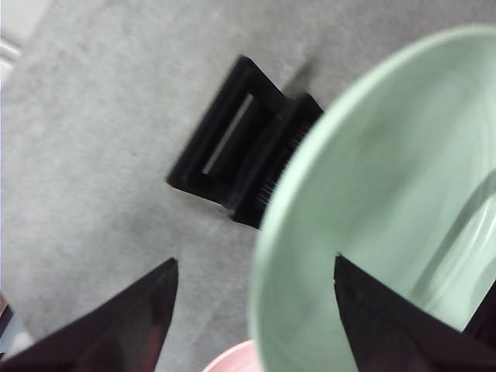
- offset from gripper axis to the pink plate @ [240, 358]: 11mm to the left and 158mm down
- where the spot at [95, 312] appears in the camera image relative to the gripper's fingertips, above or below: below
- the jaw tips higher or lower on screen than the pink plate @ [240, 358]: higher
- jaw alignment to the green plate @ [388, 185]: 62mm to the right and 12mm up
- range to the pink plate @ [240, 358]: 279mm
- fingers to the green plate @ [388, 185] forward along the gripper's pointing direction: 49mm
